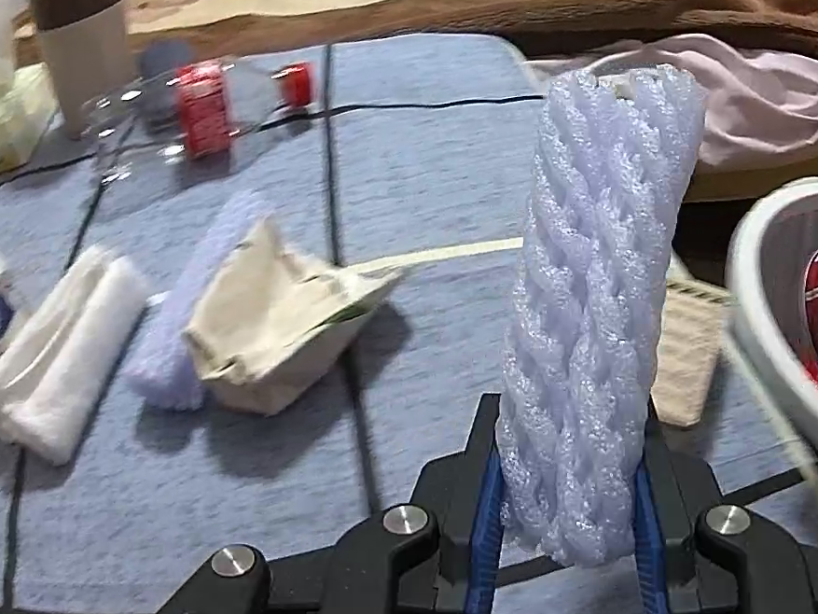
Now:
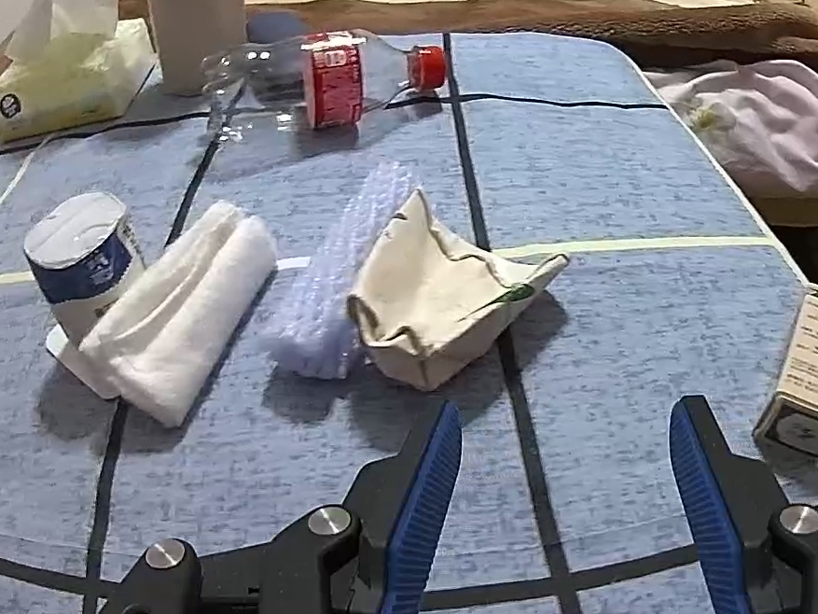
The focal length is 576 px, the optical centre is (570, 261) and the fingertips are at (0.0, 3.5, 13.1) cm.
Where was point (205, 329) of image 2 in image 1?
[81, 372]
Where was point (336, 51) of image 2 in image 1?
[200, 82]
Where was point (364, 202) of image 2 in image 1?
[217, 233]
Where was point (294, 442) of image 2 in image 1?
[159, 472]
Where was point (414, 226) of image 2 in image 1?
[259, 253]
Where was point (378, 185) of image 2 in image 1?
[230, 214]
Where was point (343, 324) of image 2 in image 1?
[188, 357]
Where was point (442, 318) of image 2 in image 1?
[280, 343]
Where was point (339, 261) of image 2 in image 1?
[189, 295]
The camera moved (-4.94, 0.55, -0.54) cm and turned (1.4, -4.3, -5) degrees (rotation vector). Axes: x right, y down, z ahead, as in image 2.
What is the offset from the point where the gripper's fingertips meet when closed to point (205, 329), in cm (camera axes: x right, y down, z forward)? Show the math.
Same point in image 1: (81, 372)
Lens distortion: too large to triangulate
Depth by eye: about 18.6 cm
Right of the camera: about -13.9 cm
Down from the camera: about 2.6 cm
From the fingertips = (right, down, depth) - fingertips = (-13.9, 2.6, 18.6) - (0.0, 3.5, 13.1) = (-13.9, -0.9, 5.5) cm
Between the fingers? no
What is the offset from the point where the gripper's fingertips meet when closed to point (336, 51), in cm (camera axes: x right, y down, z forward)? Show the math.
Same point in image 1: (200, 82)
Lens distortion: too large to triangulate
Depth by eye: about 29.8 cm
Right of the camera: about -13.6 cm
Down from the camera: about -12.2 cm
From the fingertips = (right, down, depth) - fingertips = (-13.6, -12.2, 29.8) - (0.0, 3.5, 13.1) = (-13.6, -15.7, 16.7) cm
Between the fingers? no
